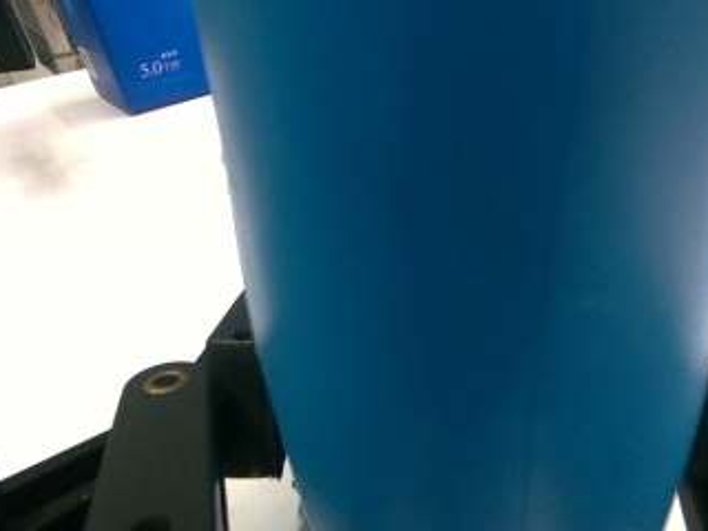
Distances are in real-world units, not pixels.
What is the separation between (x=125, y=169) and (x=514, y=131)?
0.33 m

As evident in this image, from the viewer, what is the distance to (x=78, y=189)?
30.4 cm

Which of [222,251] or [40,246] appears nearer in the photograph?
[222,251]

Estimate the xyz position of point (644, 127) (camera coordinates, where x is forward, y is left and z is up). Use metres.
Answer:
(0.038, -0.024, 0.011)

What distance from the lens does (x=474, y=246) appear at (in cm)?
4.3

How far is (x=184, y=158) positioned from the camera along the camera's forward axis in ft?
1.07

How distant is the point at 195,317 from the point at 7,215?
169 millimetres

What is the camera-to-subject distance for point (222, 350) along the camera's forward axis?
0.08m

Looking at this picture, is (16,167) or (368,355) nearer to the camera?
(368,355)

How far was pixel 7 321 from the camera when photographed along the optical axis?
203 mm

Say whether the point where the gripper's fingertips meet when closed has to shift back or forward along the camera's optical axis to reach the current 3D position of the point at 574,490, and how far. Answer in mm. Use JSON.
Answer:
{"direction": "back", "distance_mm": 56}

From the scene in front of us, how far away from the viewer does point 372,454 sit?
0.188 ft

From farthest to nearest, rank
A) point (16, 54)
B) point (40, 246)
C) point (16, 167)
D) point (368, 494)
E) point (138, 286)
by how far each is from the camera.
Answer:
point (16, 167), point (16, 54), point (40, 246), point (138, 286), point (368, 494)

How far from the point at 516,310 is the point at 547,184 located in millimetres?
13

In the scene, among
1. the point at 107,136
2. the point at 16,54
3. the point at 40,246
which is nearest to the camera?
the point at 40,246

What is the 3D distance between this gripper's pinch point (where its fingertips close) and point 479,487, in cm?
6.0

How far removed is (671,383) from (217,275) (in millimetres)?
186

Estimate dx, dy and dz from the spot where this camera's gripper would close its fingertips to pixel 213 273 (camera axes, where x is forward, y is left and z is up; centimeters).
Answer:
(10.4, 7.8, 0.3)

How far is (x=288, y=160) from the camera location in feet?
0.15

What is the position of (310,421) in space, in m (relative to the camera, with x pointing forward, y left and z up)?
(0.061, 0.005, -0.020)

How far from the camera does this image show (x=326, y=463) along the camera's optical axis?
63 mm

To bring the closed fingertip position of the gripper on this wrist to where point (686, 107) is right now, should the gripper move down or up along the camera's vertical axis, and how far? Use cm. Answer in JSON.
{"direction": "up", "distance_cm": 2.0}

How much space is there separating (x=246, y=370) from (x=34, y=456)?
103 millimetres

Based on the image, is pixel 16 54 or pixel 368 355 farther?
pixel 16 54

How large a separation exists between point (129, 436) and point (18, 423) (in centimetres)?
12.5

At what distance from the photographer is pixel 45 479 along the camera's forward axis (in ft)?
0.22

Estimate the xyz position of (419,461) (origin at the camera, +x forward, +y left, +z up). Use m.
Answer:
(0.055, -0.008, -0.023)
